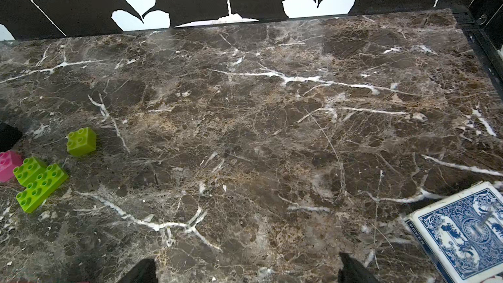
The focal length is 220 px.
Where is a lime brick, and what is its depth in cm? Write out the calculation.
Pixel: (81, 139)
Edge pixels: (77, 130), (85, 153)
Apparent size = √((85 − 77)² + (153 − 130)²) = 24 px
Physical size ≈ 3.6 cm
Distance from the camera = focal length × physical size / apparent size = 220 × 3.6 / 24 = 33.0 cm
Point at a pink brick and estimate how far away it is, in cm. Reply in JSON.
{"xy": [7, 161], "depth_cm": 33.3}
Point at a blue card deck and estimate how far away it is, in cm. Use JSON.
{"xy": [471, 232], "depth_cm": 21.2}
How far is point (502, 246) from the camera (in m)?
0.20
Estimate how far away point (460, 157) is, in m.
0.27
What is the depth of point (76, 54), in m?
0.48
